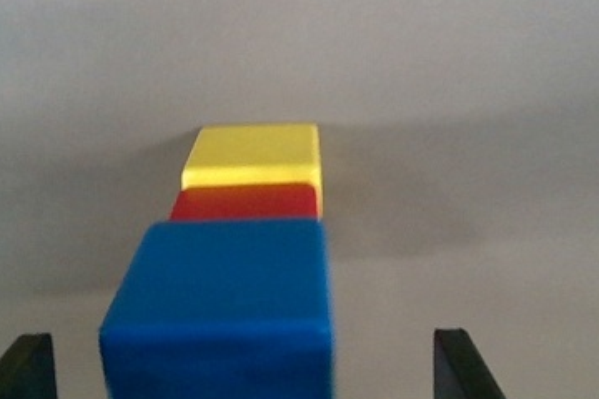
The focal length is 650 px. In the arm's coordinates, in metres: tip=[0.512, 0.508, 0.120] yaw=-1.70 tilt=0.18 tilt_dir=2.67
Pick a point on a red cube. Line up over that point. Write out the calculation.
Red cube: pixel (245, 200)
Where the gripper would land: (244, 341)
Gap right in the picture ≈ -0.006 m
Gap up in the picture ≈ 0.012 m
Picture right, in the arm's axes = (cos(yaw), sin(yaw)) = (cos(-1.70), sin(-1.70)) = (-0.129, -0.992)
Picture up, in the arm's axes = (-sin(yaw), cos(yaw)) = (0.992, -0.129)
Move = gap right × picture right + gap up × picture up = -0.006 × (-0.129, -0.992) + 0.012 × (0.992, -0.129) = (0.013, 0.004) m
Target = tip + move = (0.512, 0.508) + (0.013, 0.004) = (0.525, 0.512) m
Length of the move = √(0.013² + 0.004²) = 0.014 m
Lined up already (within 0.02 m)? 0.014 < 0.02, so yes
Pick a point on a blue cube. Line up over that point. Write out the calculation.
Blue cube: pixel (223, 369)
Where the gripper would land: (244, 341)
Gap right in the picture ≈ -0.001 m
Gap up in the picture ≈ 0.012 m (measured in the arm's xy plane; from this camera angle, the point appears below the landing spot)
Picture right, in the arm's axes = (cos(yaw), sin(yaw)) = (cos(-1.70), sin(-1.70)) = (-0.129, -0.992)
Picture up, in the arm's axes = (-sin(yaw), cos(yaw)) = (0.992, -0.129)
Move = gap right × picture right + gap up × picture up = -0.001 × (-0.129, -0.992) + 0.012 × (0.992, -0.129) = (0.012, -0.001) m
Target = tip + move = (0.512, 0.508) + (0.012, -0.001) = (0.524, 0.507) m
Length of the move = √(0.012² + (-0.001)²) = 0.012 m
Lined up already (within 0.02 m)? 0.012 < 0.02, so yes
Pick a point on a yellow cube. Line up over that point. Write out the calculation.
Yellow cube: pixel (252, 152)
Where the gripper would land: (244, 341)
Gap right in the picture ≈ -0.006 m
Gap up in the picture ≈ 0.018 m
Picture right, in the arm's axes = (cos(yaw), sin(yaw)) = (cos(-1.70), sin(-1.70)) = (-0.129, -0.992)
Picture up, in the arm's axes = (-sin(yaw), cos(yaw)) = (0.992, -0.129)
Move = gap right × picture right + gap up × picture up = -0.006 × (-0.129, -0.992) + 0.018 × (0.992, -0.129) = (0.019, 0.004) m
Target = tip + move = (0.512, 0.508) + (0.019, 0.004) = (0.531, 0.512) m
Length of the move = √(0.019² + 0.004²) = 0.019 m
Lined up already (within 0.02 m)? 0.019 < 0.02, so yes
